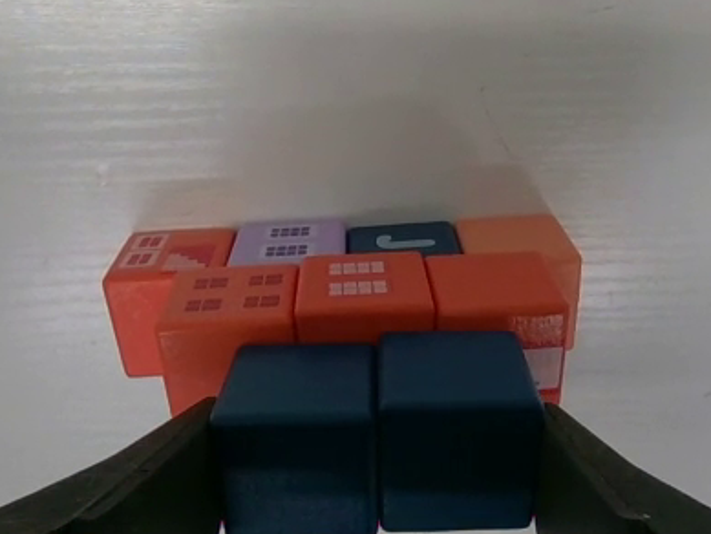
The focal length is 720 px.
If the photo is rotated 180 degrees, on which side of the dark blue cube located at (430, 238) does the bluish cube located at (291, 421) appear, right or left?
Answer:
right
With zero at the image's left edge, would a horizontal ruler reading at the purple block located at (271, 240) exceed one at the dark blue cube located at (430, 238)?
Answer:
no
Switching sharp focus from the purple block located at (271, 240) to the bluish cube located at (291, 421), should the focus distance move nearer or farther?
Answer:
nearer
Were the two exactly the same model, which would appear tinier in this gripper's view, the bluish cube located at (291, 421) or the purple block located at (271, 240)?
Answer:
the purple block
Taking the top-left corner as the origin, which would have the minimum y pixel coordinate, the bluish cube located at (291, 421) or the dark blue cube located at (430, 238)?
Answer:
the dark blue cube
